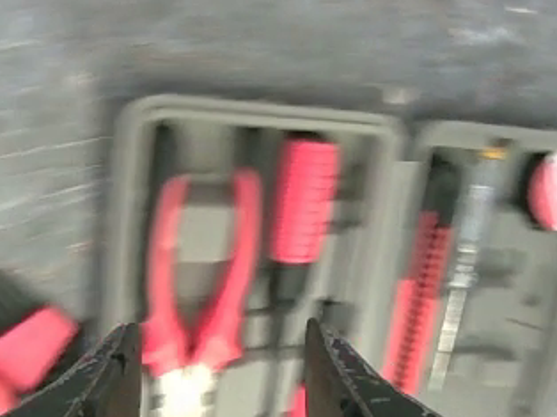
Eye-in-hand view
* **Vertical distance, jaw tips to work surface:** 15.6 cm
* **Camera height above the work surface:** 28.2 cm
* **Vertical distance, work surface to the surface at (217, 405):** 2.0 cm
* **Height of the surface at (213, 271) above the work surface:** 1.6 cm
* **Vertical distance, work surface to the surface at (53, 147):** 0.0 cm
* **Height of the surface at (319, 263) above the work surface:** 1.7 cm
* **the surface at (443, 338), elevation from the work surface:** 1.7 cm
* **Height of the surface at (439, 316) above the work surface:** 1.7 cm
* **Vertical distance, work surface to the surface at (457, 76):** 0.0 cm
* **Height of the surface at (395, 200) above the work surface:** 1.9 cm
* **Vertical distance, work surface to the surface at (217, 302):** 2.1 cm
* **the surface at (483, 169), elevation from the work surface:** 1.6 cm
